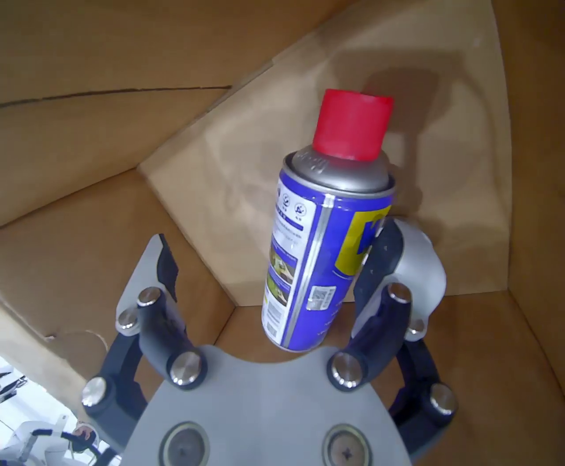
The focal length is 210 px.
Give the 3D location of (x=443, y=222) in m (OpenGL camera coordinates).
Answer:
(0.121, 0.002, -0.143)

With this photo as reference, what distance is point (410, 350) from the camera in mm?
76

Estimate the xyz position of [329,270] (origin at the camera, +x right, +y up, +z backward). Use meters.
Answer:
(0.031, -0.025, -0.117)

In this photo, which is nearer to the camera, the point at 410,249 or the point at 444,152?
the point at 410,249

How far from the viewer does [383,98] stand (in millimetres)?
85

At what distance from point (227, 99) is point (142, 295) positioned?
5.53 inches

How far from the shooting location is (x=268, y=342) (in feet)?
0.760

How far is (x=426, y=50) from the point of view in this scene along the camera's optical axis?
0.336 feet

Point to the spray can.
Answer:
(327, 246)

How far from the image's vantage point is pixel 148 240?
218 millimetres

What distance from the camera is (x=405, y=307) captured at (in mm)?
71

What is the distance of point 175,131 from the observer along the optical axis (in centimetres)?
17.2

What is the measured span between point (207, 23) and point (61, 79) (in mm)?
49

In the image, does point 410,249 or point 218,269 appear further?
point 218,269

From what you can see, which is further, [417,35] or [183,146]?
[183,146]

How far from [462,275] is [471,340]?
0.047m

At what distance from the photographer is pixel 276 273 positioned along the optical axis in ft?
0.440

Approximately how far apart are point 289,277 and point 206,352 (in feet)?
0.240
